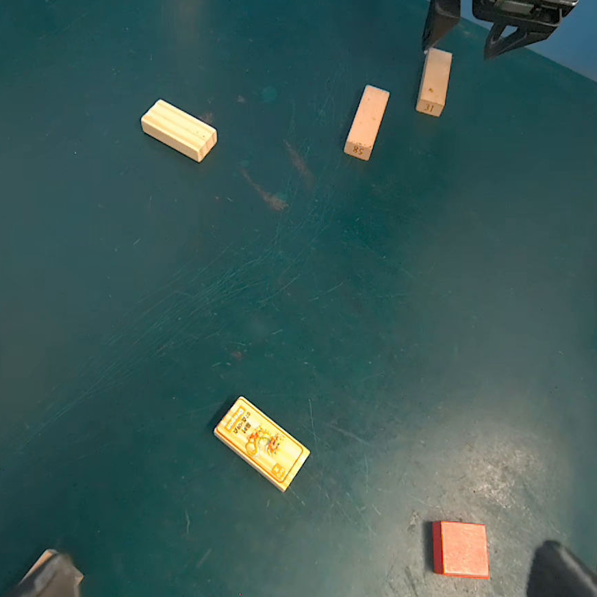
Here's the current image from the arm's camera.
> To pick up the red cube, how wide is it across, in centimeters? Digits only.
3.6
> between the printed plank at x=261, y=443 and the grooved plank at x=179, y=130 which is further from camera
grooved plank
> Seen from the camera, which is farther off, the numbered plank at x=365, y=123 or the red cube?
numbered plank
